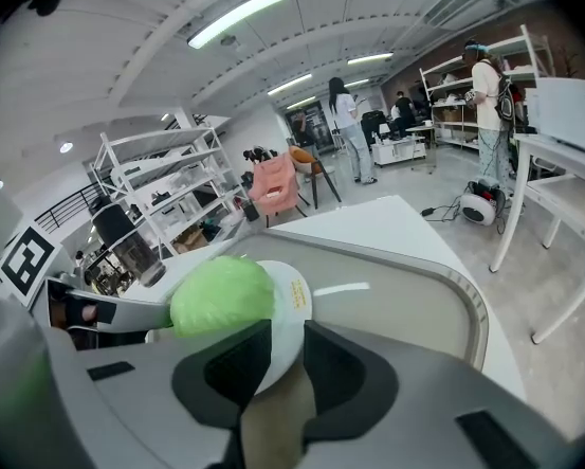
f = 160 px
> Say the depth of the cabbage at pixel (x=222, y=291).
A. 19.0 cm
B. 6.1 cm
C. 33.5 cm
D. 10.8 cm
D. 10.8 cm
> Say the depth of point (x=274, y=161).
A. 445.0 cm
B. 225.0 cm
B. 225.0 cm
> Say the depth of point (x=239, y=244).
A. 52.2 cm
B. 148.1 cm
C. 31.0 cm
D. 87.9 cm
C. 31.0 cm
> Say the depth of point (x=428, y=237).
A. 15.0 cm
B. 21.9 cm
A. 15.0 cm
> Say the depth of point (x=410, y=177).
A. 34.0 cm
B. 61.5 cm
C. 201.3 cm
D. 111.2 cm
C. 201.3 cm
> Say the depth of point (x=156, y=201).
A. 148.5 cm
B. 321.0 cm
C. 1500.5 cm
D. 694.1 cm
A. 148.5 cm
